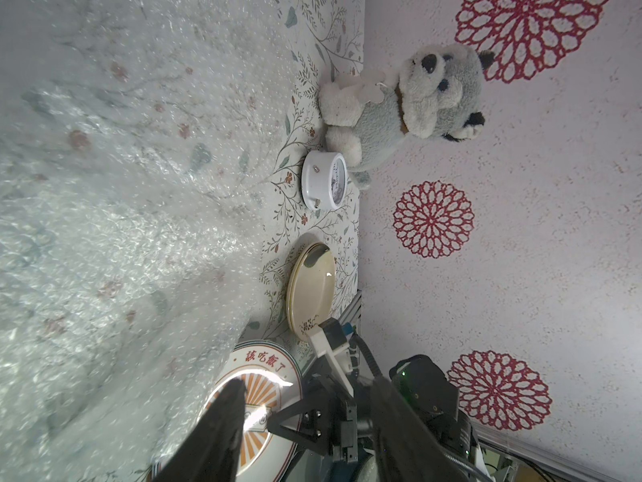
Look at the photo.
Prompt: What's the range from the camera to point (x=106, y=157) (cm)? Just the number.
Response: 17.3

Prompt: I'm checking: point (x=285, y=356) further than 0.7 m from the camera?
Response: No.

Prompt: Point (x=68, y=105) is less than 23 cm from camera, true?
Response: Yes.

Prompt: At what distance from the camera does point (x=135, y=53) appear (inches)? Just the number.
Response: 7.1

